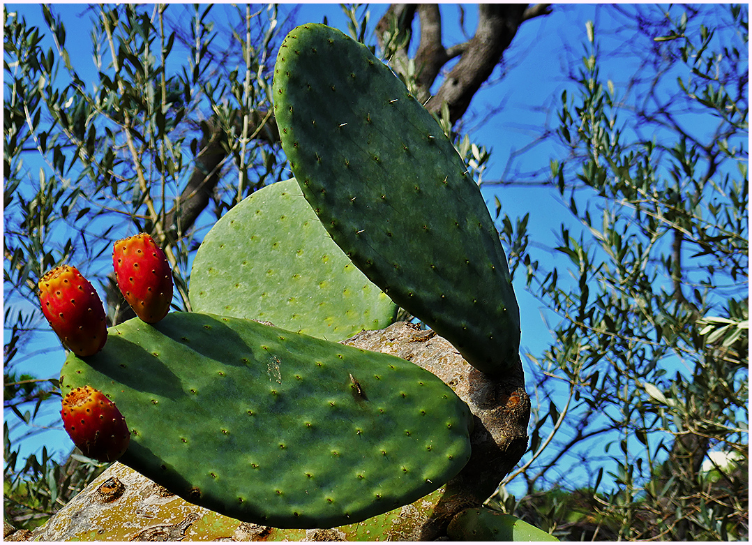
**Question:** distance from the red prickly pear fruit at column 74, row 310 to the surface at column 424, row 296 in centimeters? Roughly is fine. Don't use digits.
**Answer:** thirty-one centimetres

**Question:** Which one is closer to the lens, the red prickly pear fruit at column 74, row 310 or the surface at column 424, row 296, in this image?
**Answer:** the red prickly pear fruit at column 74, row 310

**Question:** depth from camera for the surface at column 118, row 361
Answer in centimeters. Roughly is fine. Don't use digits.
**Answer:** eighty-six centimetres

